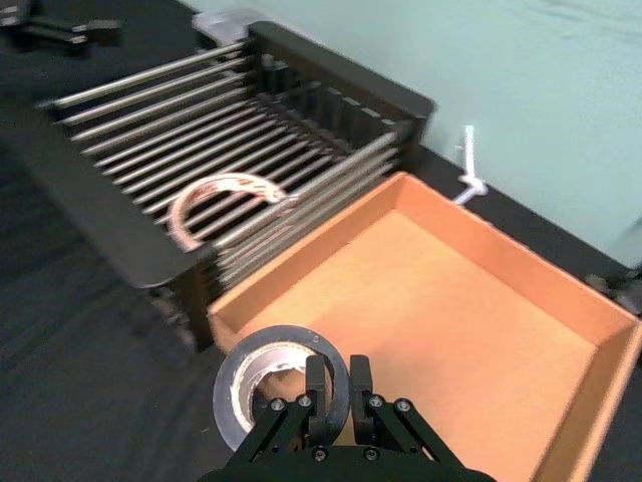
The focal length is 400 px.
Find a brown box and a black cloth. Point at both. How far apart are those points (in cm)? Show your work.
Brown box: pixel (514, 358), depth ≈ 27.1 cm
Black cloth: pixel (105, 397), depth ≈ 23.2 cm
Gap in the image plane ≈ 26.1 cm
Depth gap = 27.1 - 23.2 = 3.9 cm
Distance = √(gap in the image plane² + depth gap²) = √(26.1² + 3.9²) = 26.4 cm
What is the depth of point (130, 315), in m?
0.268
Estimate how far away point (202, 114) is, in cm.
41.3
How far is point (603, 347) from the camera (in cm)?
27.1
